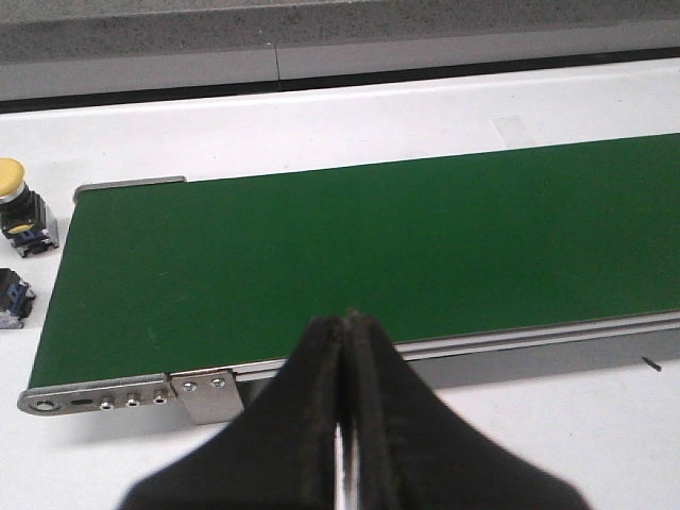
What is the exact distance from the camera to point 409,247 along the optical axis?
1.122 ft

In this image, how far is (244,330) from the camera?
0.304m

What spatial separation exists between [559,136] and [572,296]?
0.253 m

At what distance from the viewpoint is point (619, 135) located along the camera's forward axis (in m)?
0.516

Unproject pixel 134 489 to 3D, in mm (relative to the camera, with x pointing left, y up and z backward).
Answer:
(22, -27, -55)

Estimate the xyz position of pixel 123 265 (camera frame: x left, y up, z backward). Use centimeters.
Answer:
(13.9, -2.2, -33.5)

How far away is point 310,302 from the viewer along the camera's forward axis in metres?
0.316

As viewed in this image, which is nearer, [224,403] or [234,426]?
[234,426]

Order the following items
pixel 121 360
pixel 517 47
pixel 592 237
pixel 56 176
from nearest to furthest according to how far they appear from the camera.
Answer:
pixel 121 360
pixel 592 237
pixel 56 176
pixel 517 47

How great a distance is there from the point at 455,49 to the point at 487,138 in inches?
4.43

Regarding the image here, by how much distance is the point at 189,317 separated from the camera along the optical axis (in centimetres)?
31.0

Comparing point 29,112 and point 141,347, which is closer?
point 141,347

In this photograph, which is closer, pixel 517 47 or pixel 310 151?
pixel 310 151

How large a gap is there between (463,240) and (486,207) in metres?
0.035

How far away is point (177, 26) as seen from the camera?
0.486 meters

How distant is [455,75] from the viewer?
1.905 feet

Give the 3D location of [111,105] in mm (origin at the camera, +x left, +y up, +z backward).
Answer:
(239, 130, -545)

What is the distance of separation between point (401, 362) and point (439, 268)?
0.815ft

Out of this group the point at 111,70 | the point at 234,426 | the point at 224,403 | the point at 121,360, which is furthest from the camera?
the point at 111,70

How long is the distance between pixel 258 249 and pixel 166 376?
97 mm

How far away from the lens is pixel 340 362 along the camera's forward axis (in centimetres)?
9.8

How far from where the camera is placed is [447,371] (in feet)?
1.183

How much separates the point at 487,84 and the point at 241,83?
26.5 cm
